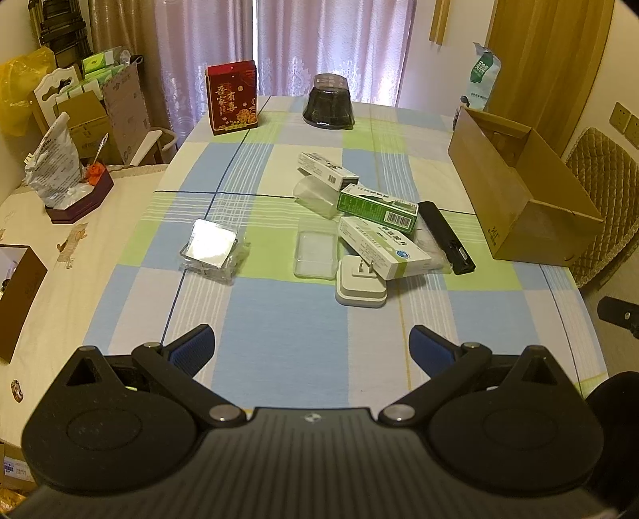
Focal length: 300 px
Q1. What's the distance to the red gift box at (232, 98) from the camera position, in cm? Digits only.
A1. 56.0

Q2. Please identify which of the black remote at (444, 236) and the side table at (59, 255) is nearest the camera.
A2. black remote

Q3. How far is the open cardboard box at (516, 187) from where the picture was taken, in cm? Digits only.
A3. 36.1

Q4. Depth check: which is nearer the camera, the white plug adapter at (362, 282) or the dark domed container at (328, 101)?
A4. white plug adapter

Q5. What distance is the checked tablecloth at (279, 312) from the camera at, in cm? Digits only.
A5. 35.3

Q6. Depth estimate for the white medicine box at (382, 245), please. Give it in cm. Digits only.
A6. 36.0

